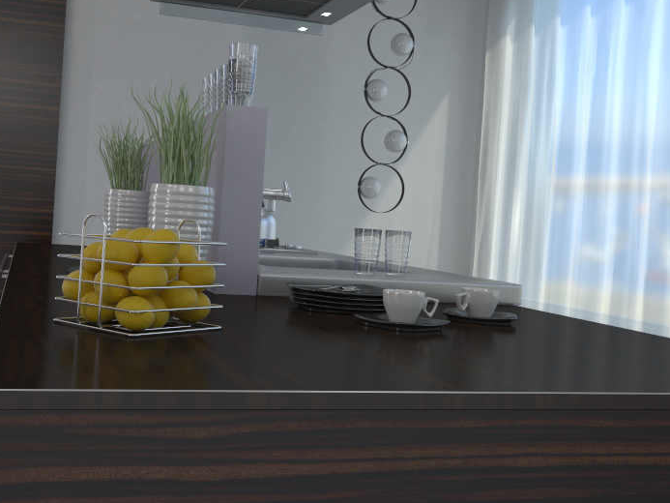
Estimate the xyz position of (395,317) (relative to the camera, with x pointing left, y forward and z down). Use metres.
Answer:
(-0.11, 1.59, 0.12)

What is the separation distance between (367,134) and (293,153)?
2.05 ft

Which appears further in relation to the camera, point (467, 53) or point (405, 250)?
point (467, 53)

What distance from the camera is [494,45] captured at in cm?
666

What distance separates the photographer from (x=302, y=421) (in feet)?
3.09

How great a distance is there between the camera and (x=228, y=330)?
1.38 meters

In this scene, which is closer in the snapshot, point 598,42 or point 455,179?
point 598,42

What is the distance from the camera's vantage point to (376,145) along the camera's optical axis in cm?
672

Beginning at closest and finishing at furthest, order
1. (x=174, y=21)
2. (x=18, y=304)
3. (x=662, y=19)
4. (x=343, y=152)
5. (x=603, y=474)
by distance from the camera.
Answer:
(x=603, y=474)
(x=18, y=304)
(x=662, y=19)
(x=174, y=21)
(x=343, y=152)

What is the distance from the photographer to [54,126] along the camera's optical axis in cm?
501

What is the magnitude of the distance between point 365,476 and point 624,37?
482cm

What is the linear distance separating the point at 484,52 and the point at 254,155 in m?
5.20

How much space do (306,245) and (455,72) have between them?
6.10 ft

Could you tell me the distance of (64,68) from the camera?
5067 mm

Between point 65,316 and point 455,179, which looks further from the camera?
point 455,179

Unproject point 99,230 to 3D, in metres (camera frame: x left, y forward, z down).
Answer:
(1.45, 5.19, -0.13)

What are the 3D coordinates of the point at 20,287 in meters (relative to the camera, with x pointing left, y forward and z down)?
(0.68, 1.82, 0.08)

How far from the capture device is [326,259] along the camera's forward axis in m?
3.17

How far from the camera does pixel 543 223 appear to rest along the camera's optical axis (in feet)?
19.7

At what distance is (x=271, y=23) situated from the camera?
4.17 meters

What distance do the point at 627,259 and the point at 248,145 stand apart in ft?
12.1

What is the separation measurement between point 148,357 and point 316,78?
5.64 metres

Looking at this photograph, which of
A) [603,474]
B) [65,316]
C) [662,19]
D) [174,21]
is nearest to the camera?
[603,474]
